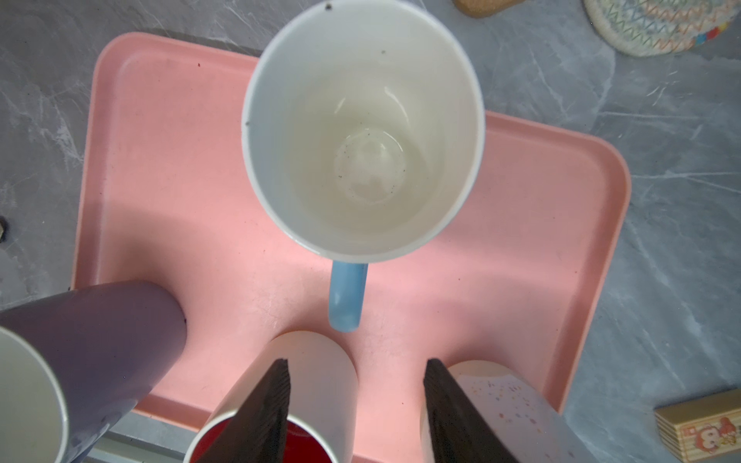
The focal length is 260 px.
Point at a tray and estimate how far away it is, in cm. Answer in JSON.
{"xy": [168, 180], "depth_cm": 20.3}
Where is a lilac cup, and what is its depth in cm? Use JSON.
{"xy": [100, 333], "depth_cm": 15.0}
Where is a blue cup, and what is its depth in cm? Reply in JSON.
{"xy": [363, 140], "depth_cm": 18.9}
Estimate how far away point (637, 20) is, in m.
0.169
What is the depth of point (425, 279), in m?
0.195
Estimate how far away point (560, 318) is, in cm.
19.0
